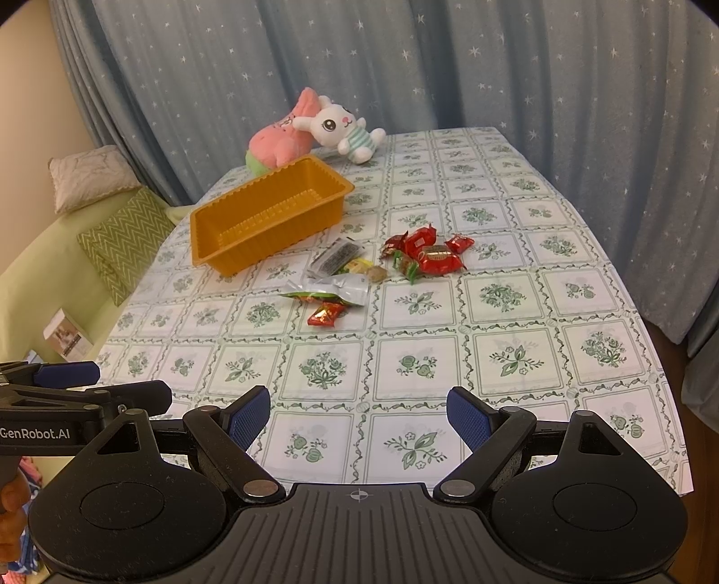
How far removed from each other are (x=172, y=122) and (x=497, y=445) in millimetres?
1585

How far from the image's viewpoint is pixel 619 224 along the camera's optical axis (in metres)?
0.77

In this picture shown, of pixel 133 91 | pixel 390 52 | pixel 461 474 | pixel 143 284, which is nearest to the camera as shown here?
pixel 461 474

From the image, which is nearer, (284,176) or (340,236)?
(340,236)

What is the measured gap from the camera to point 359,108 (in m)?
0.88

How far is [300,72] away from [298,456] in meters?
1.08

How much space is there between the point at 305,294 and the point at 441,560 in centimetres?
38.3

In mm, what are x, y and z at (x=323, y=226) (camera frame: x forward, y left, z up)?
(533, 57, 137)

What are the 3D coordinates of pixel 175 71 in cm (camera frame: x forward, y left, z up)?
(90.5, 70.5, 92.1)

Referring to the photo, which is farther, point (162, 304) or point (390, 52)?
point (390, 52)

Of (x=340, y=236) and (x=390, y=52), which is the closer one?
(x=340, y=236)

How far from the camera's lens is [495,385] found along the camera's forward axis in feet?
0.96

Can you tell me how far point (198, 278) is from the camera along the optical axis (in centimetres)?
53.9

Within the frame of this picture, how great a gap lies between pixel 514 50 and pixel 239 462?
3.233 ft

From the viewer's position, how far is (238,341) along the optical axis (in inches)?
16.19

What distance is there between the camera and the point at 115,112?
103.9 centimetres

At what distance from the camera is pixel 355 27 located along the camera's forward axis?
2.264ft

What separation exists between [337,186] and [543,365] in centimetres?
41.1

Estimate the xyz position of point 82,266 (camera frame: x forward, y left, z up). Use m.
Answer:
(1.062, 1.169, 0.190)

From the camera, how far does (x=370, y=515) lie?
2.00 inches

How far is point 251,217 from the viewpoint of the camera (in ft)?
2.07

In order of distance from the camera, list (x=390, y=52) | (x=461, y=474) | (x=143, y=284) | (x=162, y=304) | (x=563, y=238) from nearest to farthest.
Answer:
(x=461, y=474)
(x=563, y=238)
(x=162, y=304)
(x=143, y=284)
(x=390, y=52)

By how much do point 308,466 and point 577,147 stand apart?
39.25 inches
